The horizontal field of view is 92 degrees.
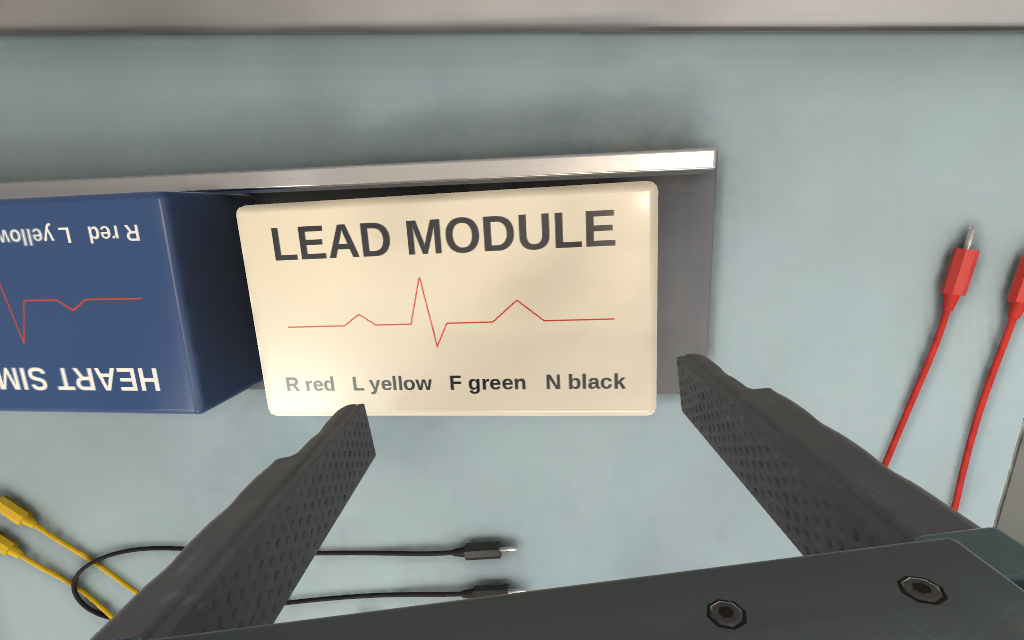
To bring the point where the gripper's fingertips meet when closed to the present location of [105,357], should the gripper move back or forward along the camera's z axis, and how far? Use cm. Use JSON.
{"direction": "forward", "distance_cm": 8.5}

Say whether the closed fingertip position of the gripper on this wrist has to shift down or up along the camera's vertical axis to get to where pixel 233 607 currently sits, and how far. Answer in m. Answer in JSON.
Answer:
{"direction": "down", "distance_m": 0.028}

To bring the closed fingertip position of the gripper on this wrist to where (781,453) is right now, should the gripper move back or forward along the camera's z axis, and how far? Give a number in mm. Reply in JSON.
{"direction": "back", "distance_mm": 86}

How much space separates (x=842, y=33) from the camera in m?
0.290

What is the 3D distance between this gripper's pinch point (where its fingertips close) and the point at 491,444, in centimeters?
18.0

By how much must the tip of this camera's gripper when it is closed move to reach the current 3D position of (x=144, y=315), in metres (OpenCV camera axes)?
(-0.213, -0.039, 0.076)

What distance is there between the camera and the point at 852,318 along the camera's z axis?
1.059 ft

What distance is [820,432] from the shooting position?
0.402 ft

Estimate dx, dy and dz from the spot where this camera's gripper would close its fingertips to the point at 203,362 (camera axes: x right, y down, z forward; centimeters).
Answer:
(-18.7, -1.1, 8.8)

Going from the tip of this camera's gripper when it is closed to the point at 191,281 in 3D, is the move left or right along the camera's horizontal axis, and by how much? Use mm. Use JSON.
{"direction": "left", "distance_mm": 189}

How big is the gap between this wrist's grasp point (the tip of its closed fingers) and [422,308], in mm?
86

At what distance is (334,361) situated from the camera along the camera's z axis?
0.895 ft

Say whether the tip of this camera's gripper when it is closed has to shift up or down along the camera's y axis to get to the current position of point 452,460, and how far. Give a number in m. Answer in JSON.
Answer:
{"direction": "down", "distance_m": 0.072}

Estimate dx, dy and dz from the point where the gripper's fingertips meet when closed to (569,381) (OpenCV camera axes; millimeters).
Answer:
(26, -4, 53)

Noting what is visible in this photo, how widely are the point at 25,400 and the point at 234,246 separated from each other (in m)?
0.155

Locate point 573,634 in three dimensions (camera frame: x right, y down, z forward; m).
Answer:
(0.008, 0.040, 0.063)

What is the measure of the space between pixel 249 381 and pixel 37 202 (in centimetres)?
15.0

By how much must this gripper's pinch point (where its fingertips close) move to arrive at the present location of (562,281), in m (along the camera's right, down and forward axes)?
(0.021, -0.055, 0.043)

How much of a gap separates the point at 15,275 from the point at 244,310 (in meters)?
0.119

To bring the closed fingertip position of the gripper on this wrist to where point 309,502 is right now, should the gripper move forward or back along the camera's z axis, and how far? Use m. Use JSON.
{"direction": "back", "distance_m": 0.056}
